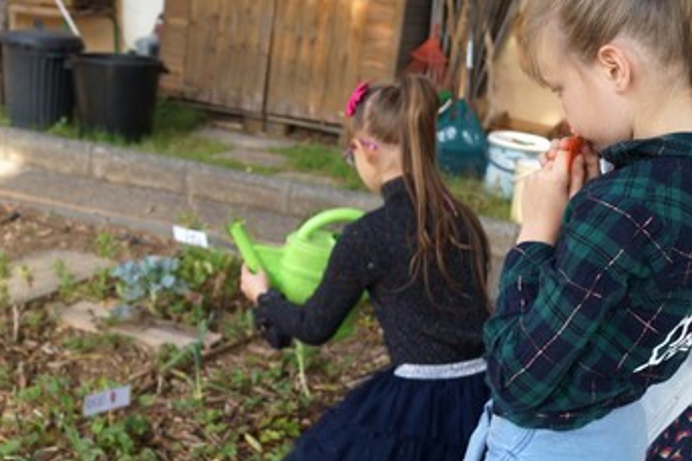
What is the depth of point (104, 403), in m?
3.48
